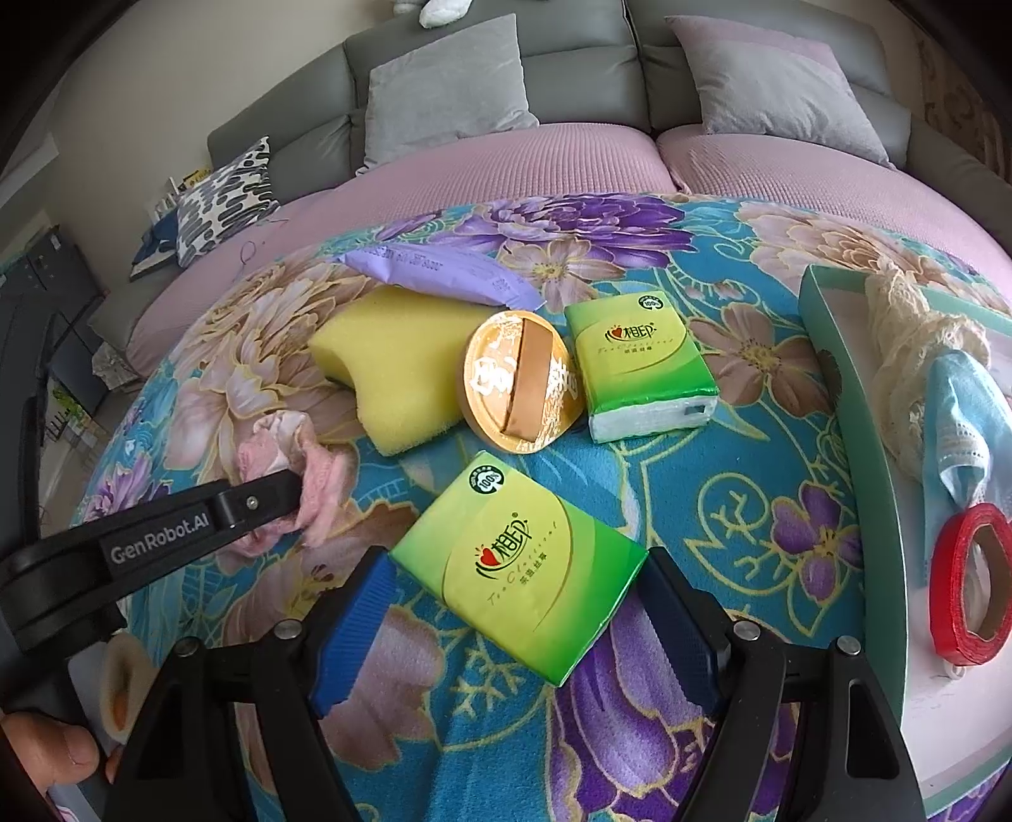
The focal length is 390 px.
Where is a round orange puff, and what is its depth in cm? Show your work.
Position in the image: (522, 382)
Edges: (481, 325), (552, 442)
Size in pixels = √((552 - 481)² + (442 - 325)²) = 137 px
Actual size ≈ 4.8 cm
Depth = focal length × actual size / size in pixels = 390 × 4.8 / 137 = 13.7 cm
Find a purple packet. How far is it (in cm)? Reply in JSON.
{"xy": [436, 275], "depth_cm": 15.6}
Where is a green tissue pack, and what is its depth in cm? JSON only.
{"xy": [518, 582], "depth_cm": 9.8}
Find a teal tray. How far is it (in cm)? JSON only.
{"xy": [841, 404], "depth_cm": 11.4}
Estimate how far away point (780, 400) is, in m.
0.134
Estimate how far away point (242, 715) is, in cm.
10.3
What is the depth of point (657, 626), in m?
0.092
